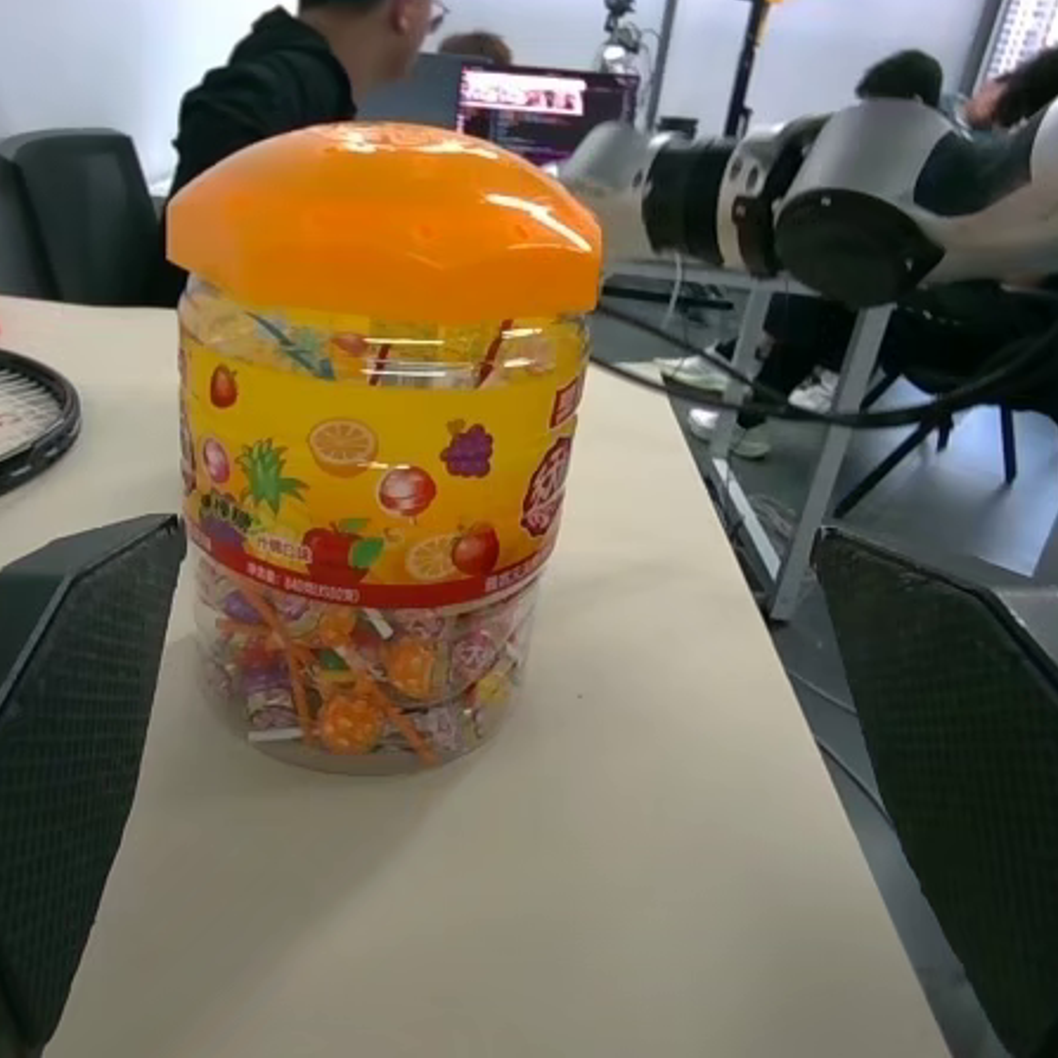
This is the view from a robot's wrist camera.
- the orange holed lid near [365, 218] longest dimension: 13.2 cm
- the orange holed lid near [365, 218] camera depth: 24.6 cm
